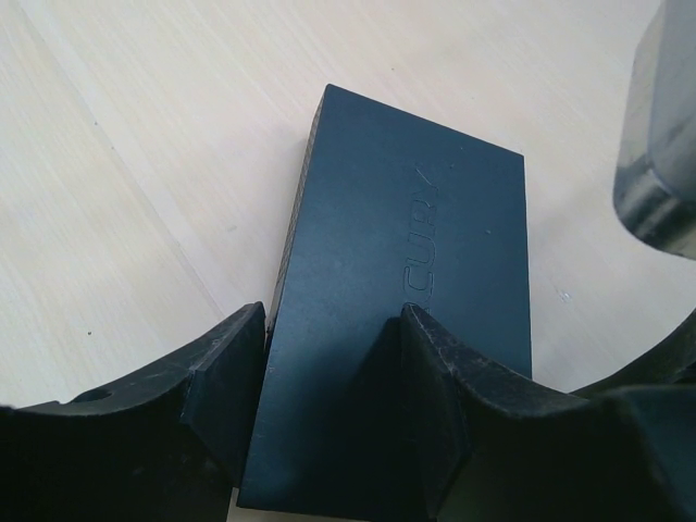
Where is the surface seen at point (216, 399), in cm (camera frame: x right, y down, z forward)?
(-3.1, 3.0, 9.7)

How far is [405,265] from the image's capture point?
0.498 ft

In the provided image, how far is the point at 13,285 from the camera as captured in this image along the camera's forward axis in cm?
15.0

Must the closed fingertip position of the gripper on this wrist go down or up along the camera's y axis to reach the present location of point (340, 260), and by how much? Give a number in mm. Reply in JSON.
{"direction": "up", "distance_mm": 18}

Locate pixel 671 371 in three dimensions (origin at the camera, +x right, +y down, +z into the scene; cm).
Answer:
(7.5, 2.5, 9.9)

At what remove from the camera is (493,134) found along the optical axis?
235mm

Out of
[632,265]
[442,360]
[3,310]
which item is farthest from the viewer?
[632,265]

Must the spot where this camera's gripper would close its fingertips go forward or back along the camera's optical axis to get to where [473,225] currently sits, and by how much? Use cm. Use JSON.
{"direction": "forward", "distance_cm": 1.9}

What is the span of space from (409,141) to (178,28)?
0.452 ft

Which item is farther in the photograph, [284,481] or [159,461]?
[284,481]

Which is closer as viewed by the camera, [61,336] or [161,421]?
[161,421]

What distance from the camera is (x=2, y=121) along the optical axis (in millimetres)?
173

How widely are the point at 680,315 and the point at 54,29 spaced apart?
338 millimetres

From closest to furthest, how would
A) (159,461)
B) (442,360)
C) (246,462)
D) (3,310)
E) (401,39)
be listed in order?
(159,461)
(442,360)
(246,462)
(3,310)
(401,39)

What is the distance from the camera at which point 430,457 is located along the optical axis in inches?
4.13

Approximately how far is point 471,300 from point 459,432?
8.6cm

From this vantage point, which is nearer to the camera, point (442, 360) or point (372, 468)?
point (442, 360)

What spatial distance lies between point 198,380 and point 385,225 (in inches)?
3.51

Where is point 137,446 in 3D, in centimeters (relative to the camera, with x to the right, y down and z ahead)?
(-3.1, 2.6, 6.1)

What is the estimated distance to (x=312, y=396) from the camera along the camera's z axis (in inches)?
4.97

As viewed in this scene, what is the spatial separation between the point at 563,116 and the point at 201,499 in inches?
10.64

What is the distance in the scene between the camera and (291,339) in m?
0.130

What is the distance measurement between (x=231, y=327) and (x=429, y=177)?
0.096 m

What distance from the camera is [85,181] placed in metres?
0.171

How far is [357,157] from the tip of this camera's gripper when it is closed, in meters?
0.059

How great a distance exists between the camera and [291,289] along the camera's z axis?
0.442ft

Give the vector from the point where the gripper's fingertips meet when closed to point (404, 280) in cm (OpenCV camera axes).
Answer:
(2.4, -1.2, 0.0)
